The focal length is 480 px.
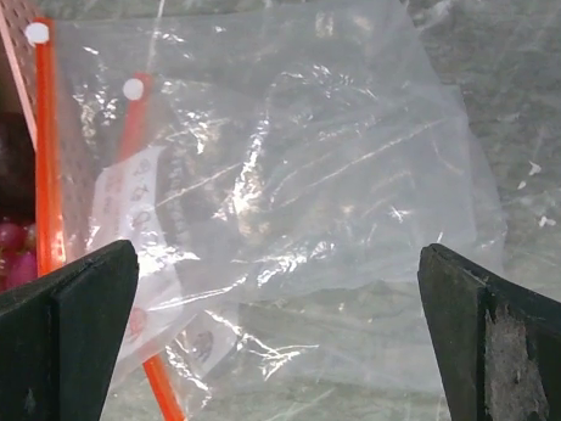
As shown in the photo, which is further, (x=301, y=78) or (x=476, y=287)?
(x=301, y=78)

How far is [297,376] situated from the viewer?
38.4cm

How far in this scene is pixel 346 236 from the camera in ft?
1.25

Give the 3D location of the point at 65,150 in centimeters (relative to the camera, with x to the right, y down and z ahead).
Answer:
(-15.3, -4.3, 34.2)

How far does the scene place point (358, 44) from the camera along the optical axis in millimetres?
383

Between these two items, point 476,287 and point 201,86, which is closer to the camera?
point 476,287

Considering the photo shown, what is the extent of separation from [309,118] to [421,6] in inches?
5.06

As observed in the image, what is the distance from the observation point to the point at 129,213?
308 mm

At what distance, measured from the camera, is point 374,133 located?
38.0 centimetres

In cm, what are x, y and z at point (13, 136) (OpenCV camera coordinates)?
(-19.2, -5.3, 34.6)

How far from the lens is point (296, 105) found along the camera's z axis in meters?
0.39

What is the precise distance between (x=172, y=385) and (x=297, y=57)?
272 mm

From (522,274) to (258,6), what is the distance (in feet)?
0.99

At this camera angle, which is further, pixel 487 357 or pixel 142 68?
pixel 142 68

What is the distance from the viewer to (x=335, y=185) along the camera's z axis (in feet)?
1.25

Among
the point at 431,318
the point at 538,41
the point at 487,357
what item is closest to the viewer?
the point at 487,357

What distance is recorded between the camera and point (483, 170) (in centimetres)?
36.9

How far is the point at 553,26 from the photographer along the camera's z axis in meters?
0.36

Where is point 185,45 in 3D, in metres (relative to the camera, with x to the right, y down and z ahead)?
(-0.080, -0.139, 0.401)

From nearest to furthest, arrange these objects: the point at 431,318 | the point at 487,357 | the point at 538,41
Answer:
the point at 487,357
the point at 431,318
the point at 538,41

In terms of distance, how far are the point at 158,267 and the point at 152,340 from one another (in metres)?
0.05

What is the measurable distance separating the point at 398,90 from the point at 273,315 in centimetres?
20.6

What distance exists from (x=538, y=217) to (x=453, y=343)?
0.961 ft
